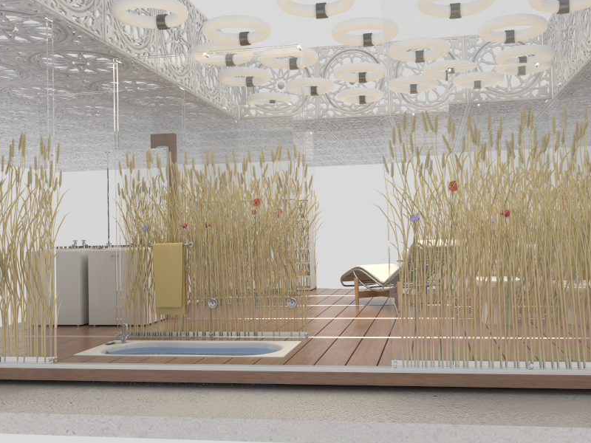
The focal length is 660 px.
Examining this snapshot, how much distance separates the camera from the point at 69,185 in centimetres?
761

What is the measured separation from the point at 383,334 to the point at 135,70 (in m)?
3.34

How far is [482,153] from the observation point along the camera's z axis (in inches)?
169

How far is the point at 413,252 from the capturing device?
14.3 feet

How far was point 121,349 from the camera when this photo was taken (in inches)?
225

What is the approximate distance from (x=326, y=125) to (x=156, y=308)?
6.16 m

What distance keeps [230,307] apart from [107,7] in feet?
10.4

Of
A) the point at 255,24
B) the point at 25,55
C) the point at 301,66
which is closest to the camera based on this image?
the point at 25,55

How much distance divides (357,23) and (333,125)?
15.9 ft

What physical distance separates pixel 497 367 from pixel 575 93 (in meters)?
1.84

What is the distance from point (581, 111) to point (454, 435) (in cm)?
219

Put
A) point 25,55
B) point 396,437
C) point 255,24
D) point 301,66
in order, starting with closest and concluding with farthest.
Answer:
point 396,437 → point 25,55 → point 301,66 → point 255,24

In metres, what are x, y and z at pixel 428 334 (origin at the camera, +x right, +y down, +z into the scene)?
(0.88, 0.75, 4.34)

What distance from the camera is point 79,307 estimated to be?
274 inches

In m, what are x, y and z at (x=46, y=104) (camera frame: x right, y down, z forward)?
(-1.86, -0.87, 4.93)

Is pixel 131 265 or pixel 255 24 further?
pixel 255 24

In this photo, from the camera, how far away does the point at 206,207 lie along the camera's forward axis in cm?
598

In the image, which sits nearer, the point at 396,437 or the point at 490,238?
the point at 396,437

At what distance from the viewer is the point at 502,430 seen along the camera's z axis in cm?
359

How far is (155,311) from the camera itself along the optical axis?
6.01 meters

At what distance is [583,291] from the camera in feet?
13.6

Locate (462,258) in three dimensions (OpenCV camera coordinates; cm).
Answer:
(110, 25, 430)

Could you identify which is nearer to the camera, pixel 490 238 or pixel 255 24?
pixel 490 238
